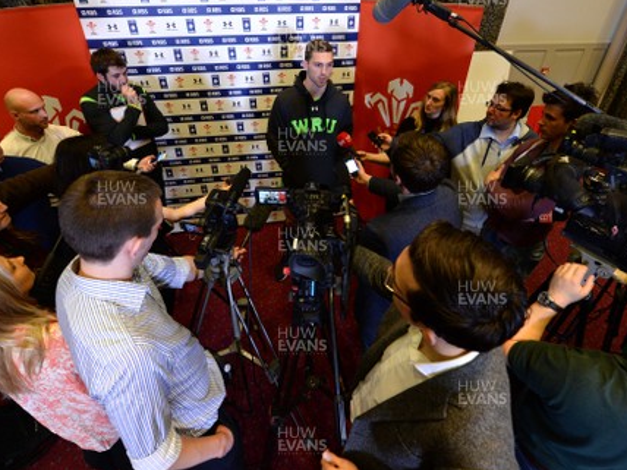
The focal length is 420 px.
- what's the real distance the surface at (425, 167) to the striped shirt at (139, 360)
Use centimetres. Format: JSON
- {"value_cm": 112.3}
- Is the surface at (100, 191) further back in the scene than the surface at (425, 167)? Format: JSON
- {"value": false}
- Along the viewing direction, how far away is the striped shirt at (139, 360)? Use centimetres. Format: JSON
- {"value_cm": 108.0}
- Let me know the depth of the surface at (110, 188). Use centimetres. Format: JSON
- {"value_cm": 120.1}
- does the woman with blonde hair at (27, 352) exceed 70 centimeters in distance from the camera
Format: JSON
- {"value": true}
